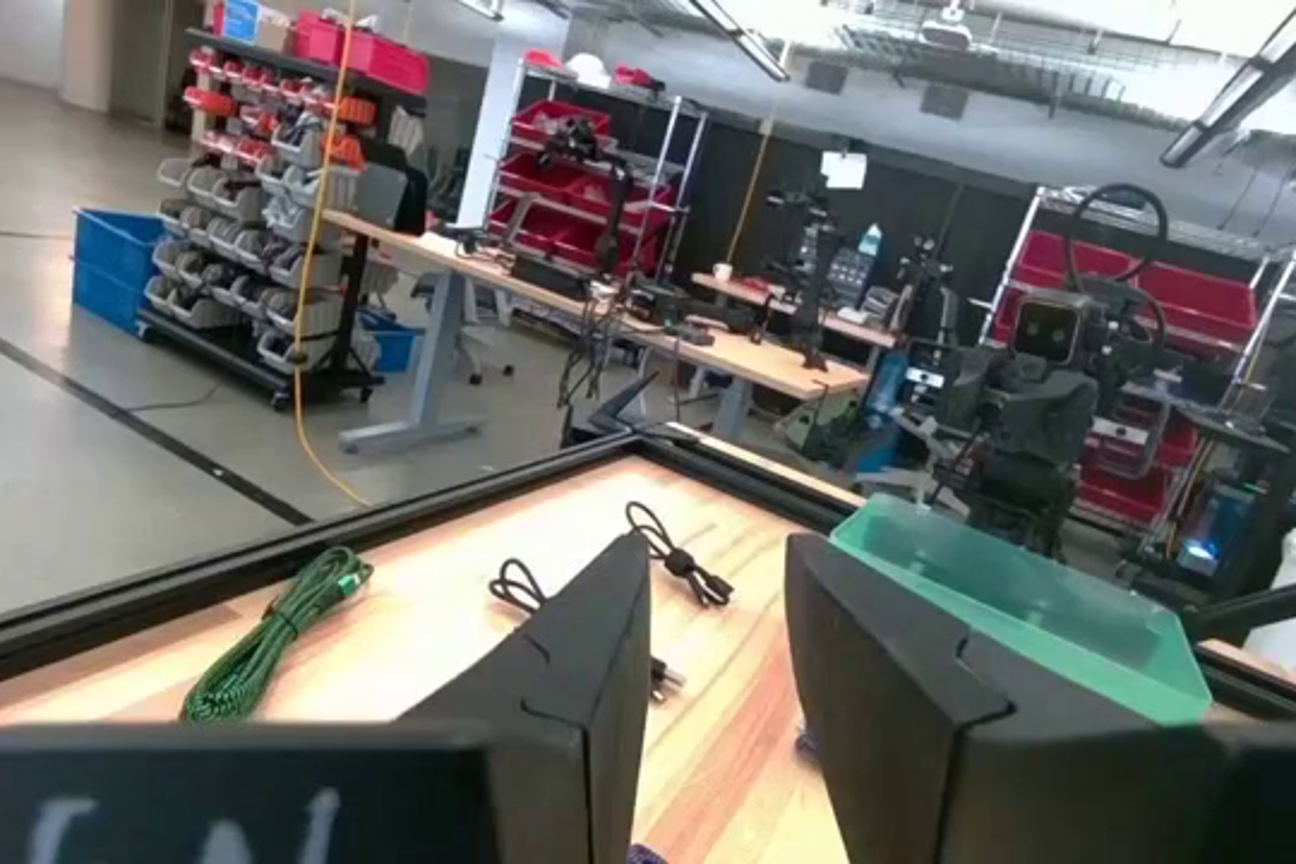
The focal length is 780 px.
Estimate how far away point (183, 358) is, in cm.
325.3
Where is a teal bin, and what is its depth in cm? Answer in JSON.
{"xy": [1054, 608], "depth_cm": 66.7}
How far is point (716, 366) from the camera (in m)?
2.060
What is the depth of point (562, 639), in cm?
7.3
